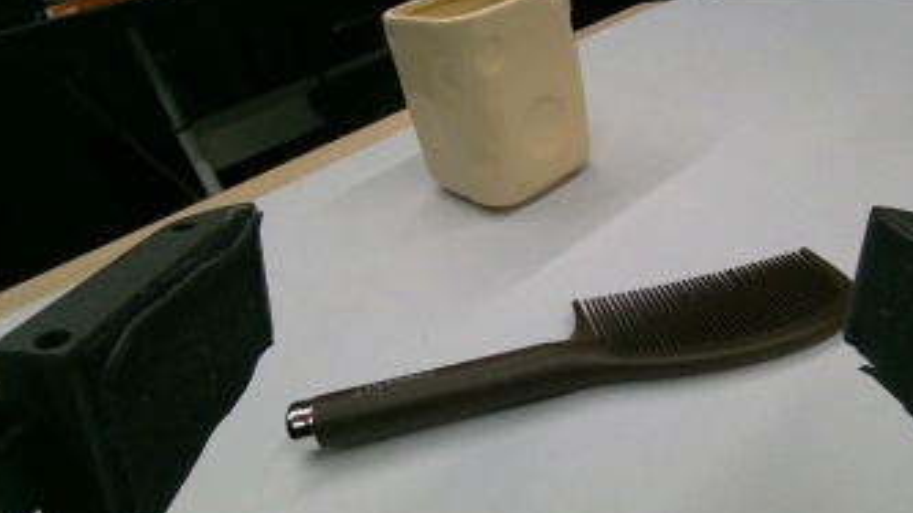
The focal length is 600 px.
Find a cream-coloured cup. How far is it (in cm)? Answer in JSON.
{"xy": [481, 39], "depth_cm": 28.2}
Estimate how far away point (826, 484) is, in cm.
17.0
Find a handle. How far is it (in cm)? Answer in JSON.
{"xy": [376, 410], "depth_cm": 20.8}
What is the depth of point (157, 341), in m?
0.07
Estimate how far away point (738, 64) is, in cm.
46.2
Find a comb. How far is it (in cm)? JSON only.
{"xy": [736, 316], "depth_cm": 22.4}
